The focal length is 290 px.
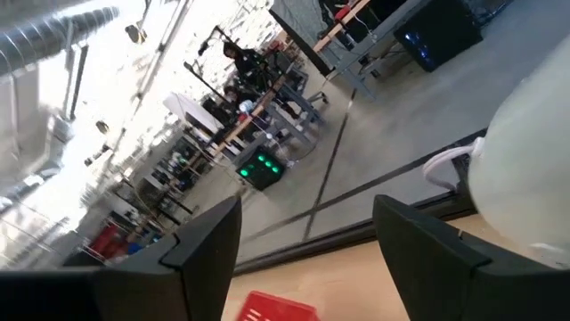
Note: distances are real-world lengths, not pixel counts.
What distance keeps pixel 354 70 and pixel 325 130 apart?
32.56 inches

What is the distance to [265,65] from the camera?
3465mm

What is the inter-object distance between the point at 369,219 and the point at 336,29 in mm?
2618

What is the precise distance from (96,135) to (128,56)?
4.453ft

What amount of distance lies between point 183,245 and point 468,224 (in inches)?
11.30

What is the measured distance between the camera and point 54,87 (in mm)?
3737

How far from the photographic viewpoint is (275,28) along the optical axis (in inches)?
150.70

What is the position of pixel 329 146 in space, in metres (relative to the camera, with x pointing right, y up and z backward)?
(0.494, 0.144, -3.206)

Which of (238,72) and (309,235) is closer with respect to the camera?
(309,235)

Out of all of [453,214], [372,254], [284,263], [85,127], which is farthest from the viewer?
[85,127]

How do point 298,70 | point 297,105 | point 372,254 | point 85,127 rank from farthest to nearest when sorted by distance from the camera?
1. point 85,127
2. point 298,70
3. point 297,105
4. point 372,254

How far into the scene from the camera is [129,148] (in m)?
4.727

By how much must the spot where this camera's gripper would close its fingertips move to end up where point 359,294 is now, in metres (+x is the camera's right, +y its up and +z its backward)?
(0.073, -0.131, -0.211)

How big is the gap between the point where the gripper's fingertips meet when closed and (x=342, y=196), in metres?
2.202

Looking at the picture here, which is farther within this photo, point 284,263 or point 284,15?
point 284,15

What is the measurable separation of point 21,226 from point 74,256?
84.2cm

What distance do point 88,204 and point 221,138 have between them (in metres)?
2.594

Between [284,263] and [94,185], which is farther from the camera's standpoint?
[94,185]

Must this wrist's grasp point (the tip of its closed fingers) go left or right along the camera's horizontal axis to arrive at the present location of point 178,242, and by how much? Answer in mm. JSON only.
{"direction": "left", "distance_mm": 36}

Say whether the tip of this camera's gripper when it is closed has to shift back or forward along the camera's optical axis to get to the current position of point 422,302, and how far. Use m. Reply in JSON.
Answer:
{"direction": "back", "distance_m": 0.033}

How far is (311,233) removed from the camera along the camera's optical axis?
7.326 feet

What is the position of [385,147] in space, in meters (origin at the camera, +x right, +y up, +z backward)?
(0.782, 0.094, -2.243)

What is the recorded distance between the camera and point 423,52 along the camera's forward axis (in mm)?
2420

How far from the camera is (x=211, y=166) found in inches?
198.21

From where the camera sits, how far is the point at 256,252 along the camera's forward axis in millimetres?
2801

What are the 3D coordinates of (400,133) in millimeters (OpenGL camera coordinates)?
(892, 203, -2222)

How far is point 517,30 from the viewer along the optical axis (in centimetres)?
193.1
